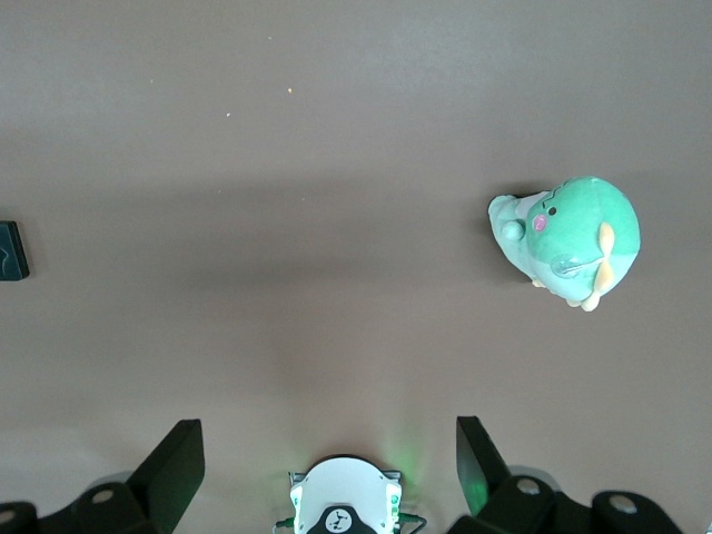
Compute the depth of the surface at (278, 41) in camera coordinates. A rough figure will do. 20 inches
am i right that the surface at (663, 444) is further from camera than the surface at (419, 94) yes
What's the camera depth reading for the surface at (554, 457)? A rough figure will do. 28 inches
